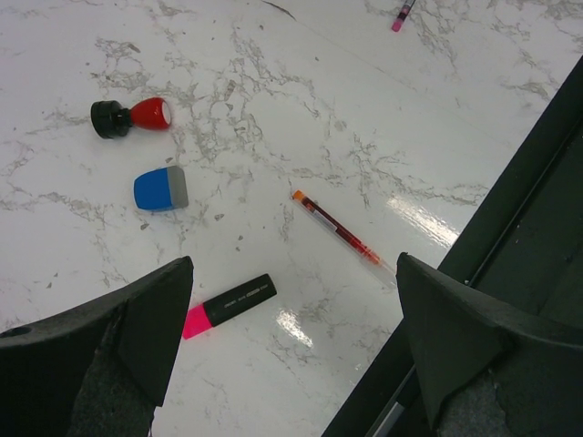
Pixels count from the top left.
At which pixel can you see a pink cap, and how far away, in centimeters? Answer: 197,320, 35.8 cm
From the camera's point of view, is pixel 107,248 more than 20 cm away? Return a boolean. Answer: True
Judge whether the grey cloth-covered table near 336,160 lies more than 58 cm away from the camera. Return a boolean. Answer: This photo doesn't show any grey cloth-covered table.
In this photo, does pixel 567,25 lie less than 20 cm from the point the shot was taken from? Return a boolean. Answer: False
